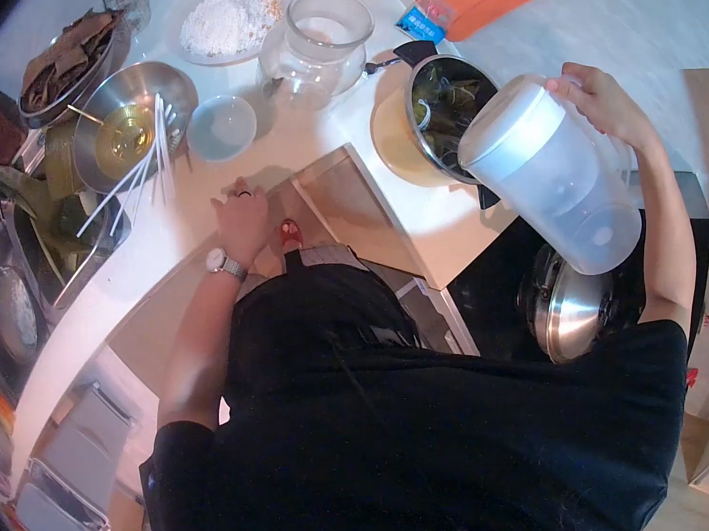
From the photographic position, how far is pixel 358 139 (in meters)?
0.521

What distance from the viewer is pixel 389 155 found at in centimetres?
53.8

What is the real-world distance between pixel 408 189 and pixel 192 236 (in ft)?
1.371

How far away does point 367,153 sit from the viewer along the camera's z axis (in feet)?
1.746

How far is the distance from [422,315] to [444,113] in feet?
3.933

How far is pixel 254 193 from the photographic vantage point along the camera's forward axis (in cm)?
44.2

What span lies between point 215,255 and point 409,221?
1.284 ft

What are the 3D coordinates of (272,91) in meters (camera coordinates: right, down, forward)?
(-0.148, -0.301, 0.429)

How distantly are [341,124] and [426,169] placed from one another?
0.647 feet

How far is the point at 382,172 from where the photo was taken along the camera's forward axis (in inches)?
21.55

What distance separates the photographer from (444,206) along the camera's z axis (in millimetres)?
602

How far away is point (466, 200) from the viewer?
24.35 inches

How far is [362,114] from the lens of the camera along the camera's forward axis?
1.697 feet

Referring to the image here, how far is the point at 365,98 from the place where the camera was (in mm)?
514

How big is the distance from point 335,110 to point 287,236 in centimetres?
82.4

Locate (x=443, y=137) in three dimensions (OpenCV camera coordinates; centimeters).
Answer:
(14.3, -21.2, 43.1)

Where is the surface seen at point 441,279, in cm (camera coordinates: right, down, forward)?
(19.1, 3.1, 62.5)
